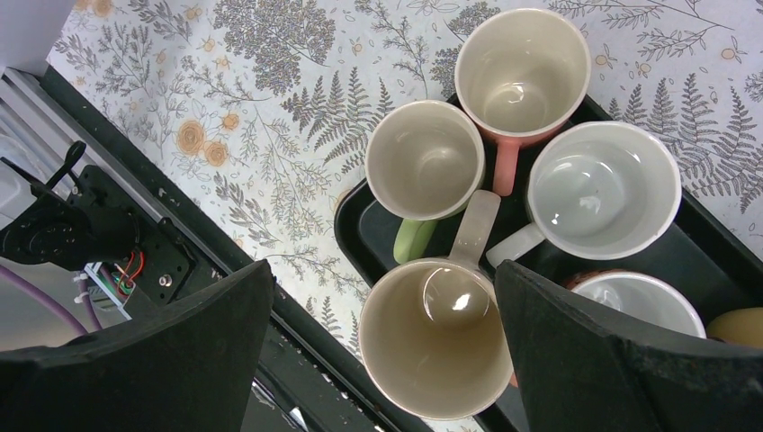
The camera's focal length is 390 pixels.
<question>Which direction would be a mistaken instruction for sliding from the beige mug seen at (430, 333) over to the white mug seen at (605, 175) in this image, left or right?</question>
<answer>left</answer>
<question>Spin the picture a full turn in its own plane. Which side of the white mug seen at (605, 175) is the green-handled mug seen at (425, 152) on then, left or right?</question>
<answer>left</answer>
